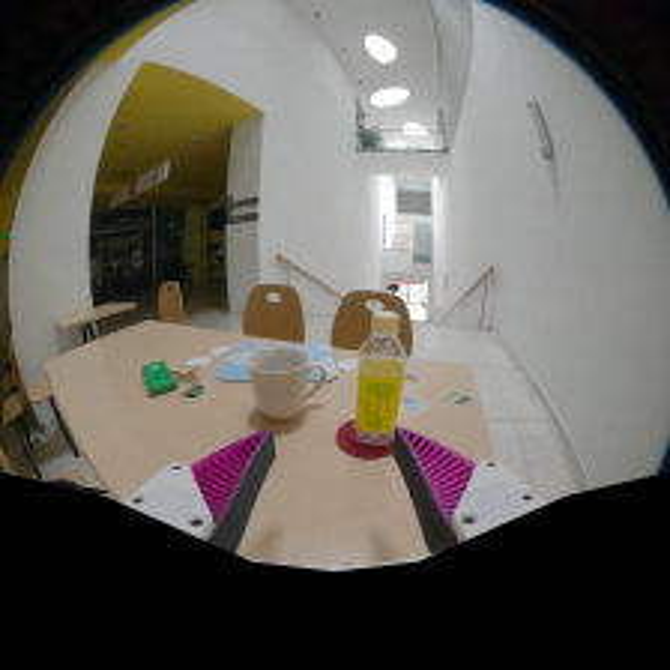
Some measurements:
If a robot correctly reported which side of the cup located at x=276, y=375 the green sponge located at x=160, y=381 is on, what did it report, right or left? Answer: left
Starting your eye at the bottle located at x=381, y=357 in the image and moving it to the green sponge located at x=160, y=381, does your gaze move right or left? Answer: left
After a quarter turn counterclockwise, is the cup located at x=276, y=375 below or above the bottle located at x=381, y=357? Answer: below
